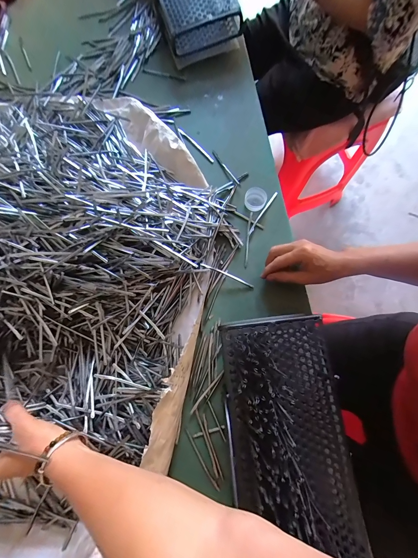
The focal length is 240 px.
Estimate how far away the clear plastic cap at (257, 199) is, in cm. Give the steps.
Edges: (255, 186), (255, 212)
Real size ≈ 4.9 cm
Apparent size = 212 − 186 = 26 px
Depth = focal length × real size ÷ apparent size = 240 × 4.9 ÷ 26 = 45.2 cm
